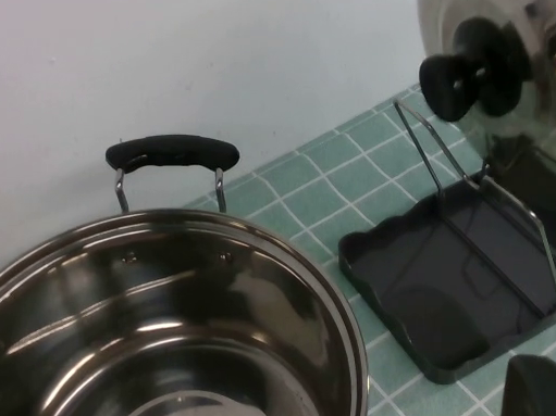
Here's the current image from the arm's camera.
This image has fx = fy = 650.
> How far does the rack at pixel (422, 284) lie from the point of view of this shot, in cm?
Approx. 53 cm.
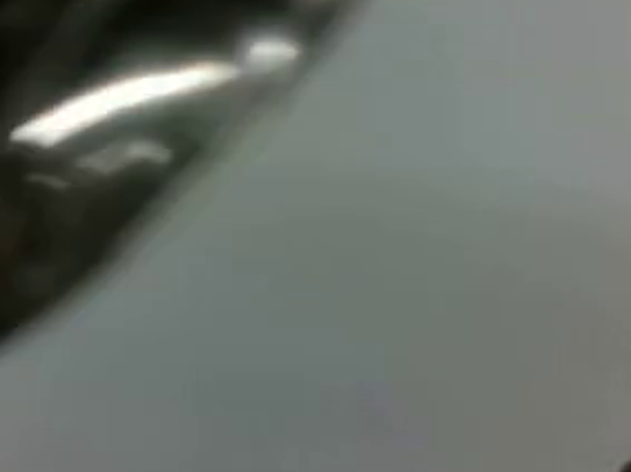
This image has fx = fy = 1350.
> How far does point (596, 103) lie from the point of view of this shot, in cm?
Approx. 63 cm.
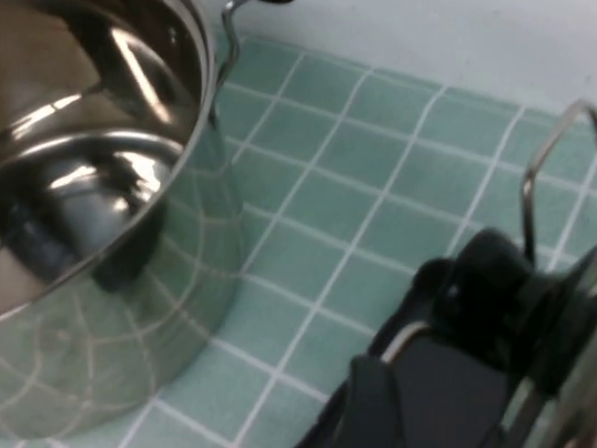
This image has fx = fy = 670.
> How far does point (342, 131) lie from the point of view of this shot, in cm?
Approx. 42 cm.
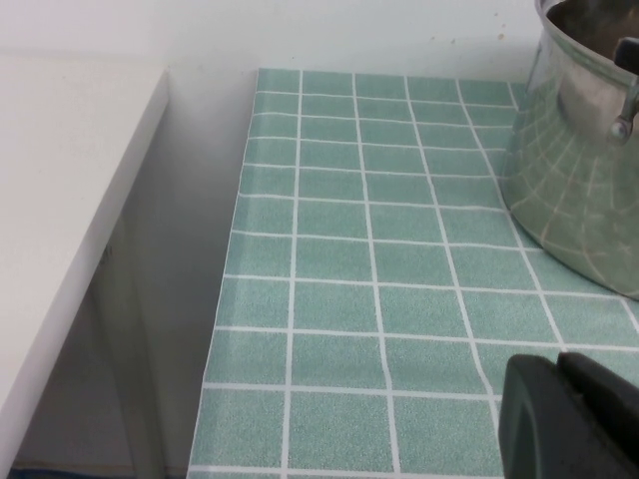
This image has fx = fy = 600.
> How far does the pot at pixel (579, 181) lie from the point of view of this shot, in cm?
Approx. 35 cm.
